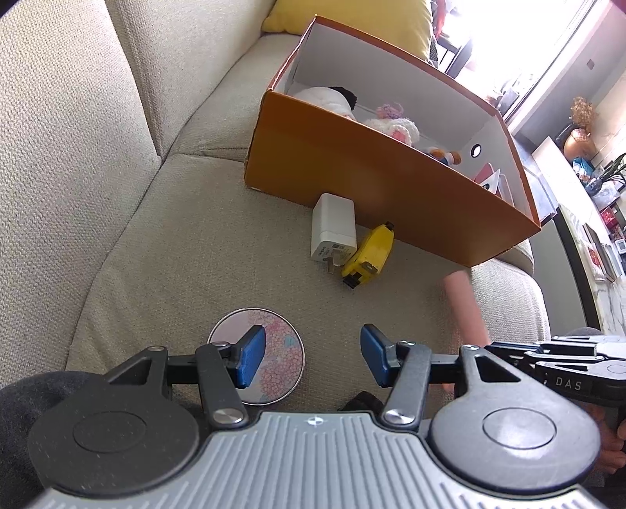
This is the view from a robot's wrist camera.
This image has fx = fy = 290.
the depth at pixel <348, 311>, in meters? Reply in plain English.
The estimated depth of pixel <348, 311> from the camera is 0.243 meters.
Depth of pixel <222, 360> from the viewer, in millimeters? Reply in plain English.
Pixel <222, 360> lies at roughly 96 millimeters from the camera.
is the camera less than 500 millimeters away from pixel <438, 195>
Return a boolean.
True
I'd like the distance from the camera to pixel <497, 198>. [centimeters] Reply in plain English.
Pixel <497, 198> lies at roughly 21.1 centimeters from the camera.
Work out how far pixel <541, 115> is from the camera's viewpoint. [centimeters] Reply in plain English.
Seen from the camera, pixel <541, 115> lies at a depth of 187.2 centimeters.
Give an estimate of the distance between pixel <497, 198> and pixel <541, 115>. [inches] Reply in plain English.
The estimated distance from pixel <541, 115> to pixel <497, 198> is 117.7 inches.
